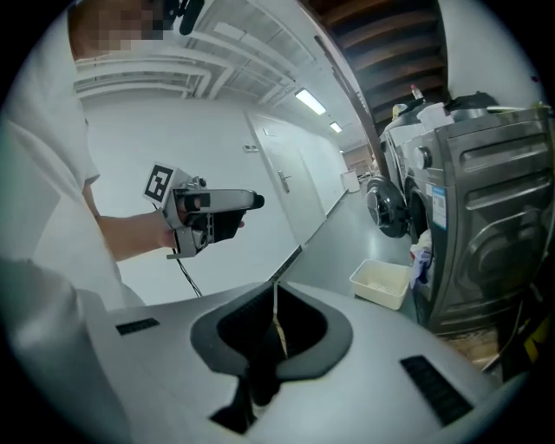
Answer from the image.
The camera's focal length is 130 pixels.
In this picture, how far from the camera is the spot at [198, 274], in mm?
836

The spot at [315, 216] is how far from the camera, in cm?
225.6

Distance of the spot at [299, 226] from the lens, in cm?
185.8

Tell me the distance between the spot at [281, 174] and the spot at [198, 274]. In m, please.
1.540

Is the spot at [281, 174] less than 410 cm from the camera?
Yes.

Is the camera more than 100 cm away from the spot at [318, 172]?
Yes.

